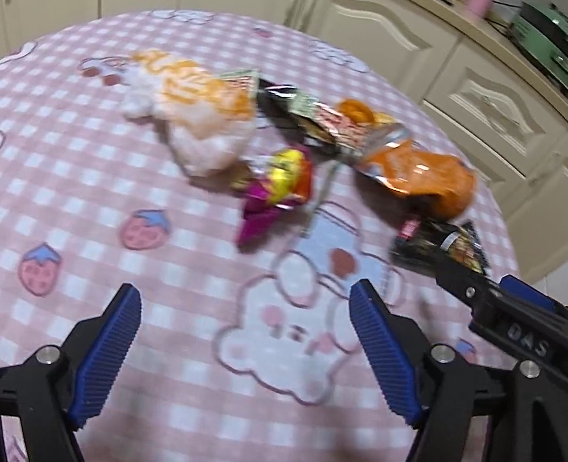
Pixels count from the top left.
Q1. Out of the surface at [66, 191] and the surface at [378, 95], which is closer in?
A1. The surface at [66, 191].

Q2. Not the pixel distance, the real one: how far is the surface at [207, 213] from the surface at [265, 365]?
A2. ~9.6 centimeters.

Q3. Camera distance of the surface at [157, 85]?
A3. ~20.7 centimeters.

